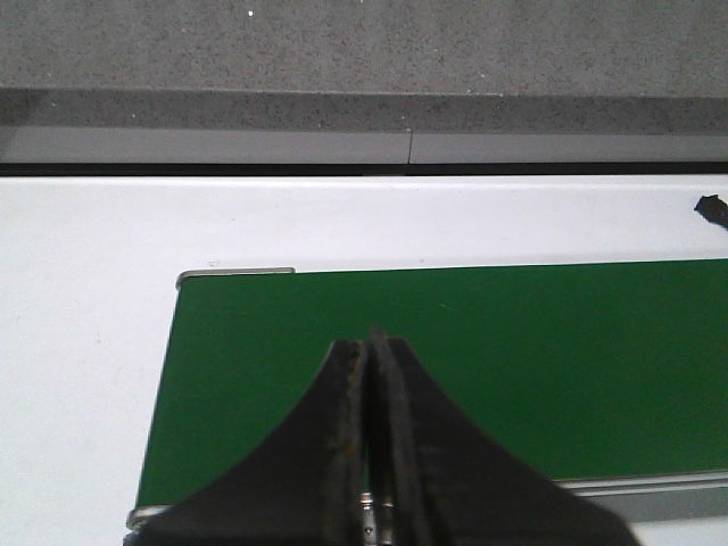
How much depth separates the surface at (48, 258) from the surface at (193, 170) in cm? 8.6
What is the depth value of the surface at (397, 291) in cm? 37.8
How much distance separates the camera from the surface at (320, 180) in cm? 56.1
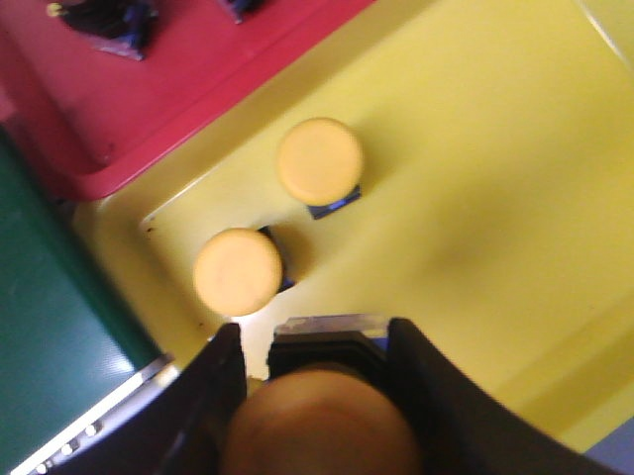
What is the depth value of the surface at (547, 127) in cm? 27.9
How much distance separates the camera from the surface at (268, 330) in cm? 28.1
